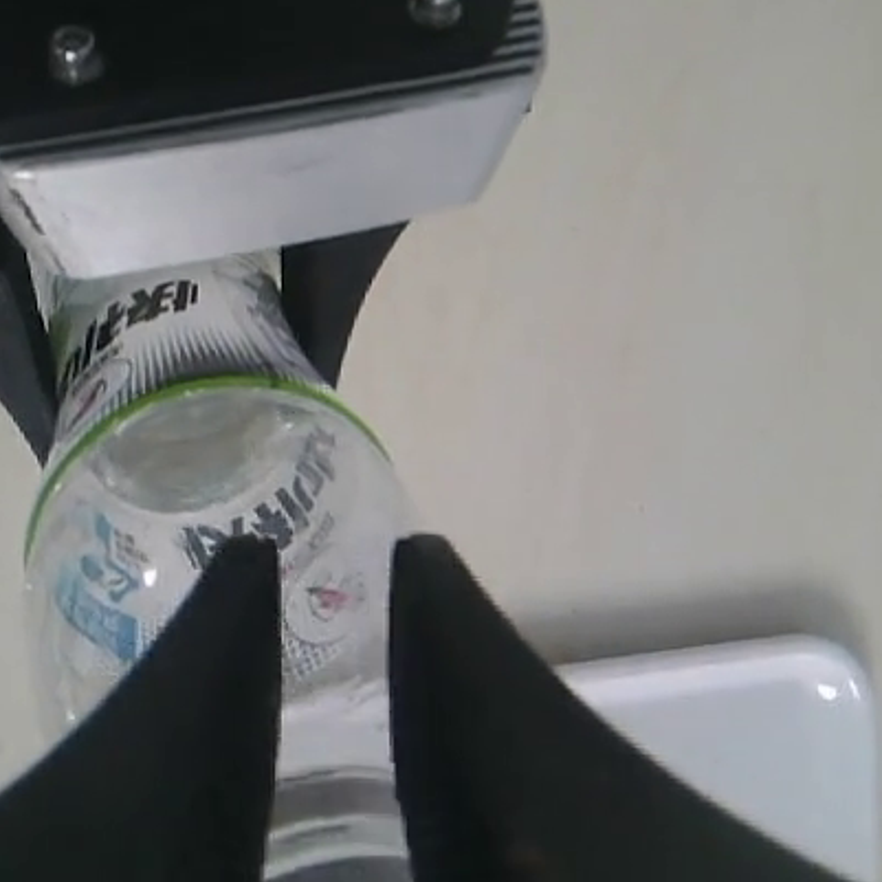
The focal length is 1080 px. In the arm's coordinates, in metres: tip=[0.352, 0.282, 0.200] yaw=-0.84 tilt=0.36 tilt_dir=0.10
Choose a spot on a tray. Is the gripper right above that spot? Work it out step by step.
Tray: pixel (726, 757)
Going straight down, the gripper lands at: (163, 387)
Offset right in the picture ≈ 0.195 m
Offset up in the picture ≈ -0.130 m
Picture right, in the arm's axes = (cos(yaw), sin(yaw)) = (cos(-0.84), sin(-0.84)) = (0.667, -0.745)
Picture up, in the arm's axes = (-sin(yaw), cos(yaw)) = (0.745, 0.667)
Move = offset right × picture right + offset up × picture up = 0.195 × (0.667, -0.745) + (-0.130) × (0.745, 0.667) = (0.033, -0.232) m
Target = tip + move = (0.352, 0.282) + (0.033, -0.232) = (0.385, 0.050) m
Distance to move = √(0.033² + (-0.232)²) = 0.234 m
Lined up (within 0.02 m)? 0.234 ≥ 0.02, so no
